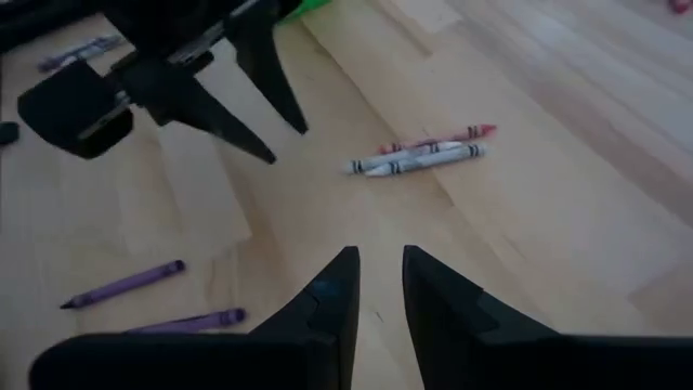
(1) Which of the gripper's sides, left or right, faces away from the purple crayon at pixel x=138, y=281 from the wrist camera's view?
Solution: Right
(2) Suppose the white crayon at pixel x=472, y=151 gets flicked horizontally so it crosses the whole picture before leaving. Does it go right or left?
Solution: Left
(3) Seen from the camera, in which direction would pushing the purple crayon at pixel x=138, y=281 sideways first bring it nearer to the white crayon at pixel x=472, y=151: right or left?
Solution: Right
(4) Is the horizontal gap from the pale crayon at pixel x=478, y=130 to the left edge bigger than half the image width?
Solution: Yes
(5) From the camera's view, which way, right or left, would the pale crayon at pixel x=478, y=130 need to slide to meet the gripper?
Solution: Left
